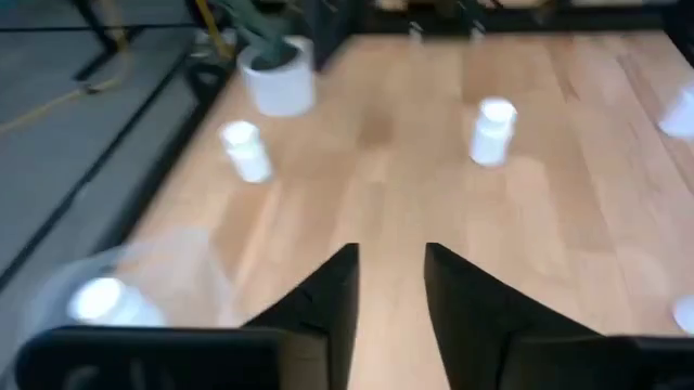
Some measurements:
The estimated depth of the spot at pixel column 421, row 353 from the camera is 0.296 m.
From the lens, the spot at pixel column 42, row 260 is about 1.366 m away.
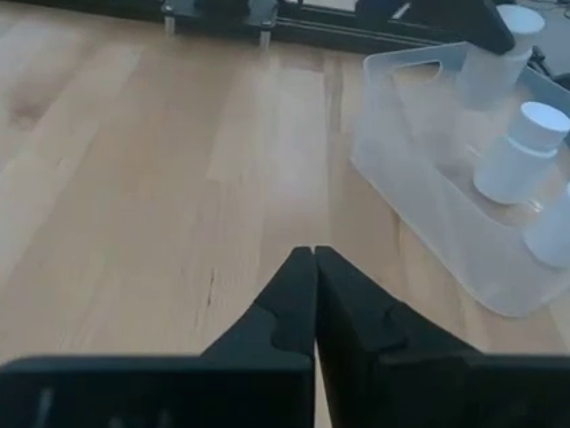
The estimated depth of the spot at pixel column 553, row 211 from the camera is 0.295 m.
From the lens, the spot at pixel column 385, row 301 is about 0.078 m away.
